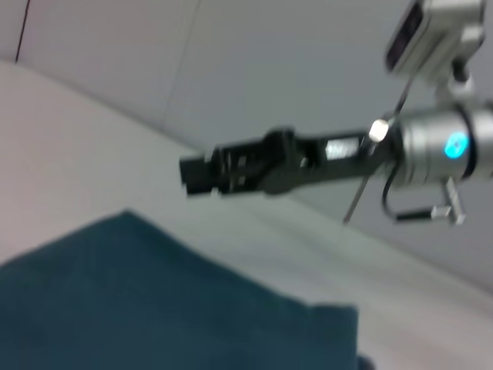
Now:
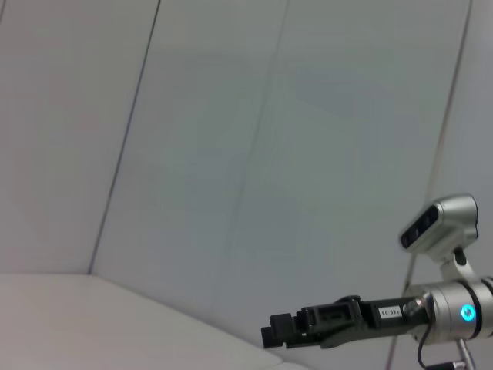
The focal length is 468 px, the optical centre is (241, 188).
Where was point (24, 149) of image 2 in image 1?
out of view
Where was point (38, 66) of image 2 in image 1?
out of view
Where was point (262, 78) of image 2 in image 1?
out of view
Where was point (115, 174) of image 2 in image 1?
out of view
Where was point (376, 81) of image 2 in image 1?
out of view
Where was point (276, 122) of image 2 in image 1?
out of view
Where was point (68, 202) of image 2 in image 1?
out of view
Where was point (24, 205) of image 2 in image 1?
out of view
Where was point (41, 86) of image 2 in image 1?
out of view
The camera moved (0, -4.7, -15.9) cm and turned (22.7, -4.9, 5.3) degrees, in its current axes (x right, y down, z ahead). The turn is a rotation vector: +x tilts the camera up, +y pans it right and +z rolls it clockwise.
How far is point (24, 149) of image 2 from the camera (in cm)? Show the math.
In image 1: out of view, so can't triangulate
Estimated depth ≈ 100.7 cm
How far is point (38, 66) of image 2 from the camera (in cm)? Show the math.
In image 1: out of view, so can't triangulate
Estimated depth ≈ 100.1 cm
